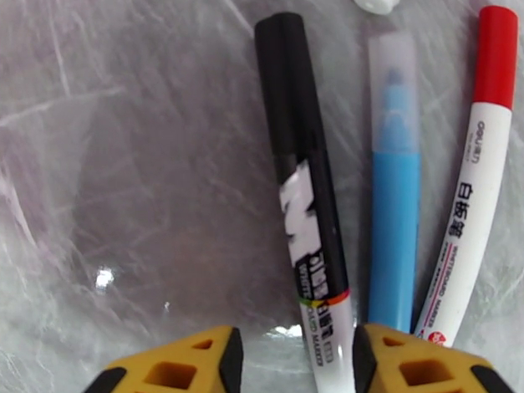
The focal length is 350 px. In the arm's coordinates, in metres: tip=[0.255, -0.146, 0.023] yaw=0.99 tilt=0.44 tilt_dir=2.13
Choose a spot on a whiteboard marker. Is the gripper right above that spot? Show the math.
Whiteboard marker: pixel (470, 212)
Spot straight below the gripper: (304, 325)
Offset right in the picture ≈ 0.055 m
Offset up in the picture ≈ 0.033 m
Picture right, in the arm's axes = (cos(yaw), sin(yaw)) = (cos(0.99), sin(0.99)) = (0.549, 0.836)
Picture up, in the arm's axes = (-sin(yaw), cos(yaw)) = (-0.836, 0.549)
Move = offset right * picture right + offset up * picture up = 0.055 * (0.549, 0.836) + 0.033 * (-0.836, 0.549) = (0.003, 0.064) m
New position = tip + move = (0.255, -0.146) + (0.003, 0.064) = (0.258, -0.082) m
Length of the move = sqrt(0.003^2 + 0.064^2) = 0.064 m
Lined up (within 0.02 m)? 0.064 >= 0.02, so no
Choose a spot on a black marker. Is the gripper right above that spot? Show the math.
Black marker: pixel (303, 180)
Spot straight below the gripper: (304, 325)
Offset right in the picture ≈ -0.002 m
Offset up in the picture ≈ 0.044 m
Picture right, in the arm's axes = (cos(yaw), sin(yaw)) = (cos(0.99), sin(0.99)) = (0.549, 0.836)
Picture up, in the arm's axes = (-sin(yaw), cos(yaw)) = (-0.836, 0.549)
Move = offset right * picture right + offset up * picture up = -0.002 * (0.549, 0.836) + 0.044 * (-0.836, 0.549) = (-0.038, 0.022) m
New position = tip + move = (0.255, -0.146) + (-0.038, 0.022) = (0.217, -0.124) m
Length of the move = sqrt((-0.038)^2 + 0.022^2) = 0.044 m
Lined up (within 0.02 m)? 0.044 >= 0.02, so no
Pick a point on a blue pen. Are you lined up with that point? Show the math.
Blue pen: pixel (394, 229)
Spot straight below the gripper: (304, 325)
Offset right in the picture ≈ 0.027 m
Offset up in the picture ≈ 0.028 m
Picture right, in the arm's axes = (cos(yaw), sin(yaw)) = (cos(0.99), sin(0.99)) = (0.549, 0.836)
Picture up, in the arm's axes = (-sin(yaw), cos(yaw)) = (-0.836, 0.549)
Move = offset right * picture right + offset up * picture up = 0.027 * (0.549, 0.836) + 0.028 * (-0.836, 0.549) = (-0.009, 0.038) m
New position = tip + move = (0.255, -0.146) + (-0.009, 0.038) = (0.246, -0.108) m
Length of the move = sqrt((-0.009)^2 + 0.038^2) = 0.039 m
Lined up (within 0.02 m)? 0.039 >= 0.02, so no
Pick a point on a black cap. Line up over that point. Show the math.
Black cap: pixel (285, 70)
Spot straight below the gripper: (304, 325)
Offset right in the picture ≈ -0.006 m
Offset up in the picture ≈ 0.073 m
Picture right, in the arm's axes = (cos(yaw), sin(yaw)) = (cos(0.99), sin(0.99)) = (0.549, 0.836)
Picture up, in the arm's axes = (-sin(yaw), cos(yaw)) = (-0.836, 0.549)
Move = offset right * picture right + offset up * picture up = -0.006 * (0.549, 0.836) + 0.073 * (-0.836, 0.549) = (-0.064, 0.035) m
New position = tip + move = (0.255, -0.146) + (-0.064, 0.035) = (0.191, -0.111) m
Length of the move = sqrt((-0.064)^2 + 0.035^2) = 0.073 m
Lined up already (within 0.02 m)? 0.073 >= 0.02, so no
